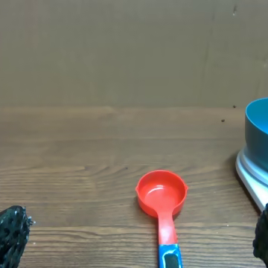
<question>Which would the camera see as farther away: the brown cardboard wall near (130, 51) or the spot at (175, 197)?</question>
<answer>The brown cardboard wall near (130, 51) is further away.</answer>
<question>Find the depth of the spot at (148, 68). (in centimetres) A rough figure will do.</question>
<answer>About 57 cm.</answer>
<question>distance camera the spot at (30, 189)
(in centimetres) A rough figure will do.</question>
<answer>That's 36 cm.</answer>
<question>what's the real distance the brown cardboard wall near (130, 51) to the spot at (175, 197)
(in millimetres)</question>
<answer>approx 363 mm</answer>
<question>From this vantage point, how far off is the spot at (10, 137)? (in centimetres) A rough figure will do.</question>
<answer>Looks like 48 cm.</answer>
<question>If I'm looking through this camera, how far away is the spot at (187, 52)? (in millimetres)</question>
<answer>I'd estimate 552 mm.</answer>
